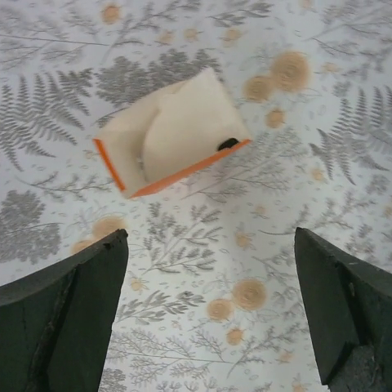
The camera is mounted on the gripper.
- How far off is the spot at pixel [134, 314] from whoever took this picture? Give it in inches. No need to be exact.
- 15 in.
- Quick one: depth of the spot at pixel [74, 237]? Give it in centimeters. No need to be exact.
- 39 cm.
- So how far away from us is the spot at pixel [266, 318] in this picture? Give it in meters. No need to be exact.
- 0.38 m.
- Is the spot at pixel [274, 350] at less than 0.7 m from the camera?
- Yes.
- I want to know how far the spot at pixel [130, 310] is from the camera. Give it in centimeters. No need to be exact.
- 39 cm.
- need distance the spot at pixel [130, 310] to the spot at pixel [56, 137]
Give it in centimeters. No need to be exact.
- 22 cm.
